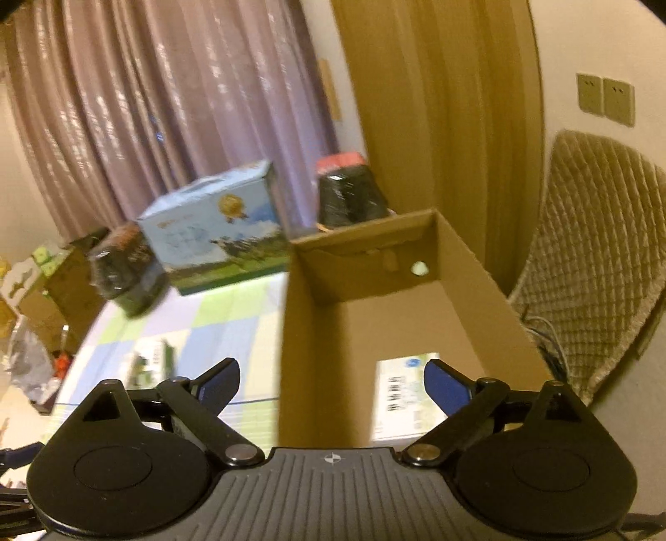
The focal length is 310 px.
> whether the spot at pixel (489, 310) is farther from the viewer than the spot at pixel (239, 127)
No
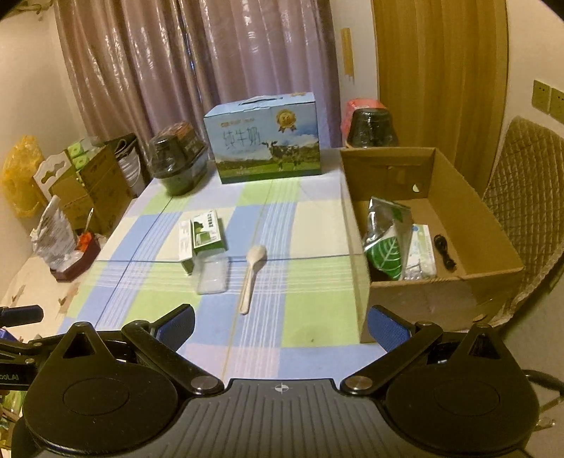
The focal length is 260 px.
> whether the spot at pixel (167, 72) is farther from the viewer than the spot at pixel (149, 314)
Yes
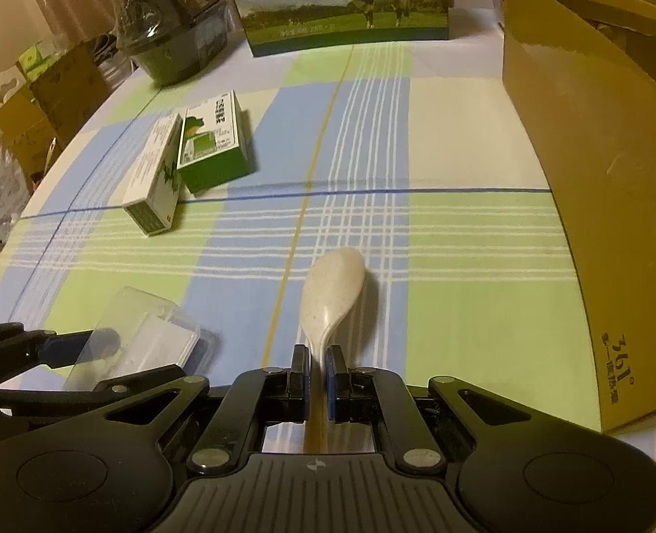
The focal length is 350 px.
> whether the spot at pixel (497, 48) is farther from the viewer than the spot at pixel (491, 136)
Yes
